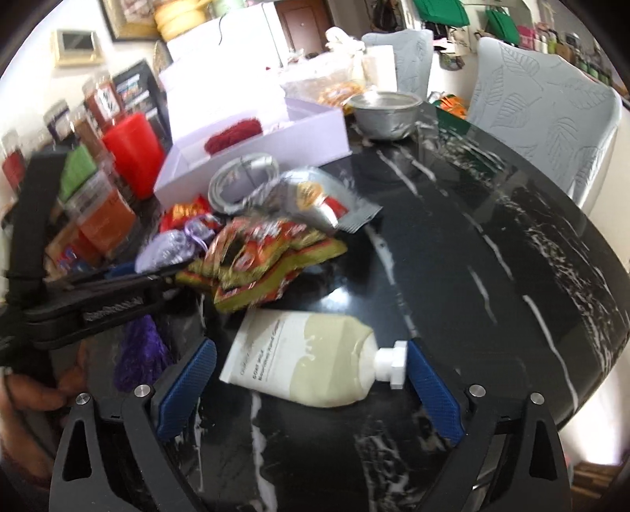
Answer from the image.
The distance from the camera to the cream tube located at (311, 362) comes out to 113 mm.
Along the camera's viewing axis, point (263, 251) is 127 mm out.
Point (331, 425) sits 104 mm from the camera.
